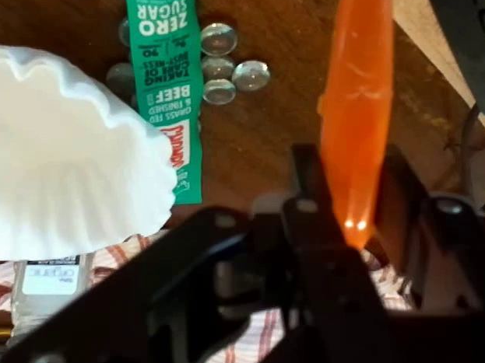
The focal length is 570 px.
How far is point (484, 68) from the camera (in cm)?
23.3
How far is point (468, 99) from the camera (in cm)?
31.5
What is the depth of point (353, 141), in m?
0.151
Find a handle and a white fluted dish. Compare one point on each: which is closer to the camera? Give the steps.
Handle: at (353, 106), depth ≈ 15.0 cm
White fluted dish: at (32, 175), depth ≈ 33.8 cm
Depths: 15.0 < 33.8
Closer to the camera: handle
